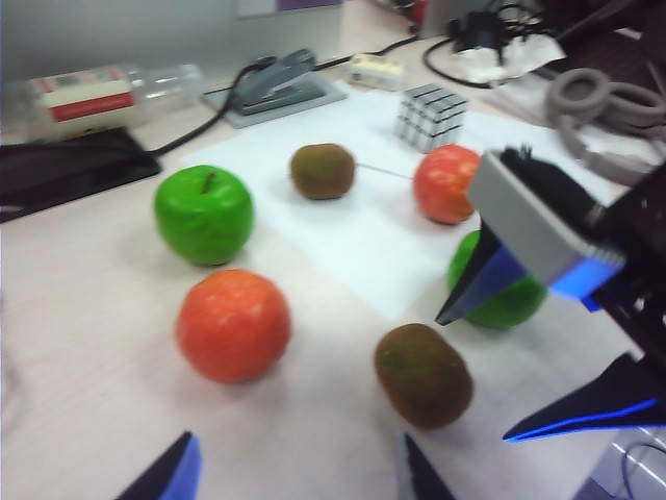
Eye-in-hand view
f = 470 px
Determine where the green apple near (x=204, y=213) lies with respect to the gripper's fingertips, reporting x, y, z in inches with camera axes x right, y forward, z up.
(-3.8, 10.5, 2.6)
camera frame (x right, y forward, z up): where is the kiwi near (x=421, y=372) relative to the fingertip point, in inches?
(2.4, 8.2, -1.6)
